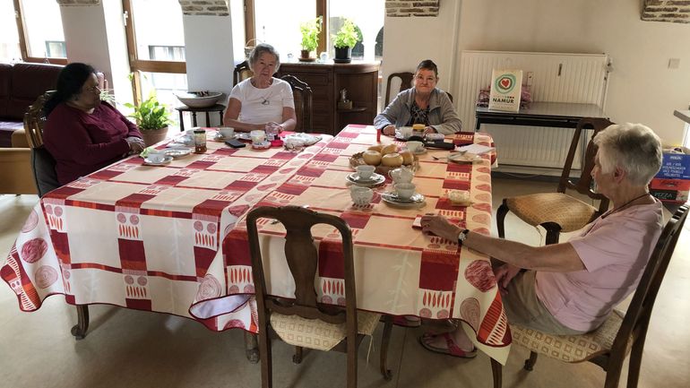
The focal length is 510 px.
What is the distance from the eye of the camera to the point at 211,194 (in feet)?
6.21

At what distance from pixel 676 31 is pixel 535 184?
1541 mm

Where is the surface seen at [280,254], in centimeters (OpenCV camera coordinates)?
(-19, 18, 152)

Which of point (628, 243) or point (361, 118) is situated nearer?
point (628, 243)

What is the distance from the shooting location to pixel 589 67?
4008mm

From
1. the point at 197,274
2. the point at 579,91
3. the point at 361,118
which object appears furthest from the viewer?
the point at 361,118

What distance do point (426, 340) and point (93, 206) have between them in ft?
4.54

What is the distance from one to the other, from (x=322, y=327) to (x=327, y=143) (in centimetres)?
130

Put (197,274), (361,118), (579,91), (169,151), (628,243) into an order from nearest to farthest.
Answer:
(628,243)
(197,274)
(169,151)
(579,91)
(361,118)

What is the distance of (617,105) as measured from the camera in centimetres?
419

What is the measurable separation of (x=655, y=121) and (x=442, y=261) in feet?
11.9

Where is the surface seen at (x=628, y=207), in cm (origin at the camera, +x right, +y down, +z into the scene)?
(80, 4, 144)

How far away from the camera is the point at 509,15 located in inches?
163

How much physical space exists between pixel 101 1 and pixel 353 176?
14.1ft

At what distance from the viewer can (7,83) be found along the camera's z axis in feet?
15.4

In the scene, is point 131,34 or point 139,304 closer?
point 139,304

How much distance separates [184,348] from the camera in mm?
2074

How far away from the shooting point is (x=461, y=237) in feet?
4.90

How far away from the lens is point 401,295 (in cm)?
149

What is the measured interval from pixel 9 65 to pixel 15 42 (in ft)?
4.50

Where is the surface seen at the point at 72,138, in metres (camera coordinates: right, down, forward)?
(-1.26, -0.26, 2.35)

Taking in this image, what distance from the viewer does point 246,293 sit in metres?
1.60

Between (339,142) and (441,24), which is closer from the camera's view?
(339,142)
